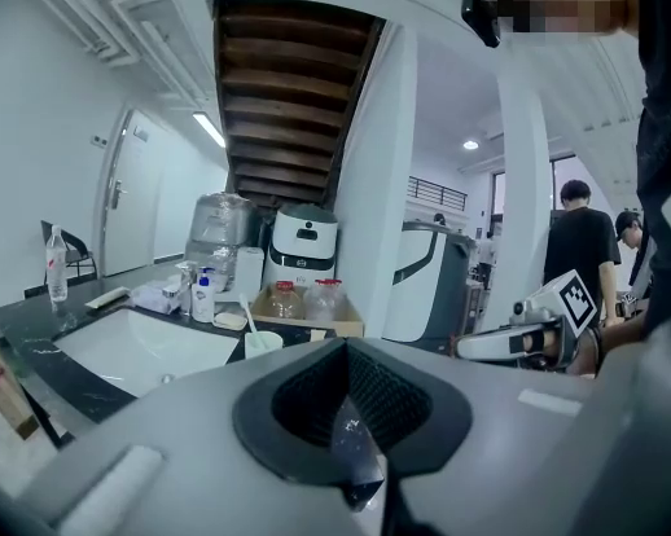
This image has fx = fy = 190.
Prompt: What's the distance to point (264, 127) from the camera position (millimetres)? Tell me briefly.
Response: The z-distance from the camera to point (264, 127) is 1680 millimetres.

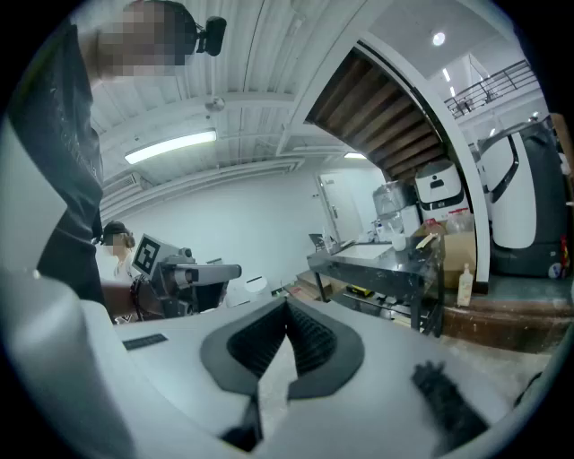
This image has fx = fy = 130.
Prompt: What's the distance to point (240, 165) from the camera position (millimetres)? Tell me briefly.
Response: The z-distance from the camera to point (240, 165) is 2302 millimetres.

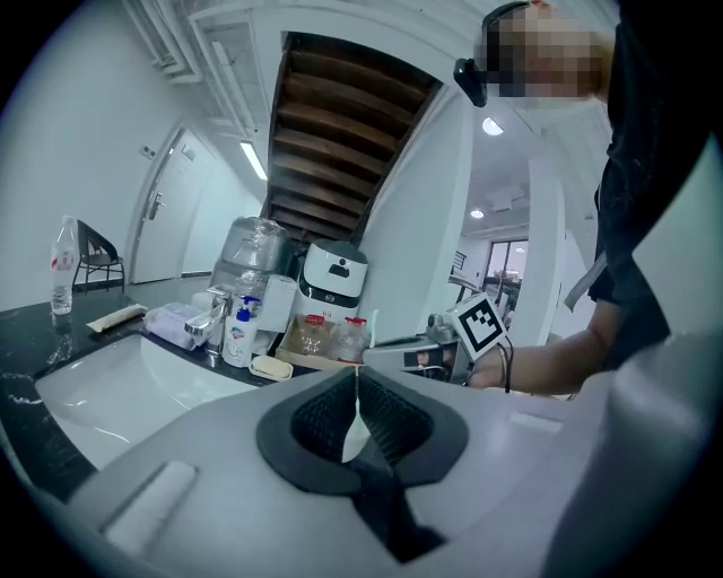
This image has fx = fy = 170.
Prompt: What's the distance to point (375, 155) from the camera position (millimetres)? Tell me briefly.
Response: The z-distance from the camera to point (375, 155) is 1482 millimetres.

